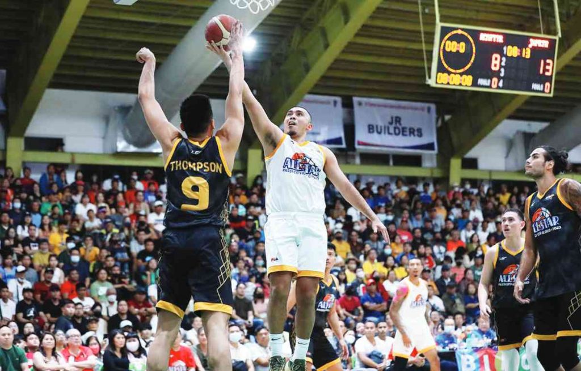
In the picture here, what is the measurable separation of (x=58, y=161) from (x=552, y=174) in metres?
16.2

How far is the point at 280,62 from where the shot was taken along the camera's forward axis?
72.3ft

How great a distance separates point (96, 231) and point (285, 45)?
6.99 metres

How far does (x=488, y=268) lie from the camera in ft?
31.0

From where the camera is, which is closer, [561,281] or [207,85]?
[561,281]

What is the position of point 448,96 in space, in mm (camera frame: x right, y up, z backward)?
(4939, 2784, -25984)

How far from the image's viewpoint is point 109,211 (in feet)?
64.2

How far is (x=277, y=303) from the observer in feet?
24.6

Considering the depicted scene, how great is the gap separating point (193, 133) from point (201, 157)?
0.24 m

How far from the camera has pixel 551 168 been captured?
8219 millimetres

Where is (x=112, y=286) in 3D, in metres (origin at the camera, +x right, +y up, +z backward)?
(-3.57, -2.03, -16.64)

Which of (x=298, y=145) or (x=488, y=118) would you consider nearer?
(x=298, y=145)

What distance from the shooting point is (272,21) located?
20688mm

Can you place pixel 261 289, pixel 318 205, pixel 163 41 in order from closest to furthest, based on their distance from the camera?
1. pixel 318 205
2. pixel 261 289
3. pixel 163 41

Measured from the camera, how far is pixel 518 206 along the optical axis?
25875 mm

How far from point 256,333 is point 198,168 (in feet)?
31.1

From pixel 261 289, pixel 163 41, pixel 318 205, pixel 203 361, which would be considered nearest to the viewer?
pixel 318 205

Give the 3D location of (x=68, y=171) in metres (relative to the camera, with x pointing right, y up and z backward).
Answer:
(-6.01, 0.38, -22.55)

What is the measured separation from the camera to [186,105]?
614cm

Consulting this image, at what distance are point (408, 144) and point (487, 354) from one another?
11273mm

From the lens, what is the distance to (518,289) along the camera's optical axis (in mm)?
8289

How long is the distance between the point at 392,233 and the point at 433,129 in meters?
4.96

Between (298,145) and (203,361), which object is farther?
(203,361)
